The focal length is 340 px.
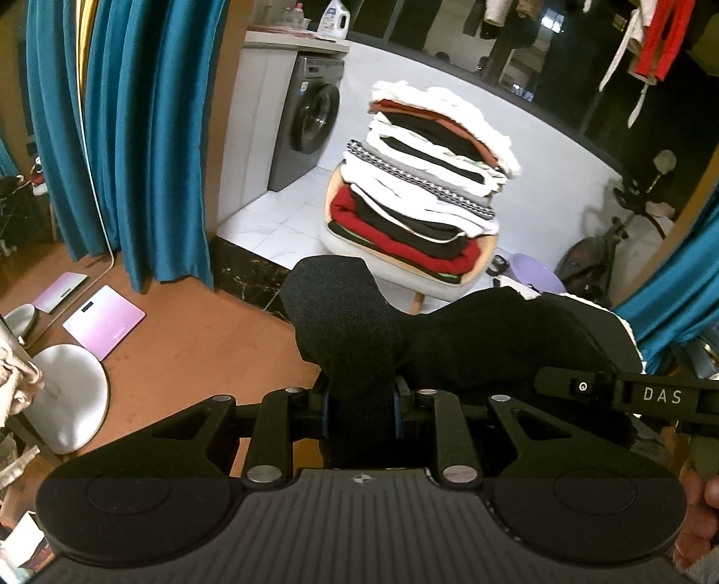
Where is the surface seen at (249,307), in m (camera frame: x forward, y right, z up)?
(1.236, -0.426, -0.049)

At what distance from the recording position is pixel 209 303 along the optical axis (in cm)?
118.0

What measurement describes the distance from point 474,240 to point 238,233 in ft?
3.721

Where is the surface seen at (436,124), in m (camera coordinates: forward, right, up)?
(0.893, 0.226, 0.507)

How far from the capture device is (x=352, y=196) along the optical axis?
93.0 cm

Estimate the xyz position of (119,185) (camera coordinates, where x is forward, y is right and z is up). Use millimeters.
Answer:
(773, -721, 325)

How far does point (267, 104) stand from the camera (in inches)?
54.88

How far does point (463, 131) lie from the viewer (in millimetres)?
866

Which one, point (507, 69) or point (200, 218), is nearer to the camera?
point (200, 218)

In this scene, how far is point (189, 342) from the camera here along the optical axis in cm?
103.6

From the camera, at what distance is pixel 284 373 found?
109.0 cm

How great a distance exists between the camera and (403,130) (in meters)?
0.914

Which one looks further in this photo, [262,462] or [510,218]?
[510,218]

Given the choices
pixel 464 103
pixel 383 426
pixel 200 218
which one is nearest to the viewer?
pixel 383 426

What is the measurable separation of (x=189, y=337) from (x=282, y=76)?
1.280 metres

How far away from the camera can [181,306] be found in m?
1.121

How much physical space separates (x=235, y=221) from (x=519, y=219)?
6.173 feet

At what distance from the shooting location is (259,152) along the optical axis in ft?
5.234

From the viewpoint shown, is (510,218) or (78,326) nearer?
(78,326)

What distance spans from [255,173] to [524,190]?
5.714ft

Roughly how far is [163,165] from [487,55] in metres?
2.068

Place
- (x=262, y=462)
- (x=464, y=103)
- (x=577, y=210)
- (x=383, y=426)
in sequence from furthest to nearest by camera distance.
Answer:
(x=577, y=210) > (x=464, y=103) > (x=383, y=426) > (x=262, y=462)

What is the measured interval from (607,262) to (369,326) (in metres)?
2.080
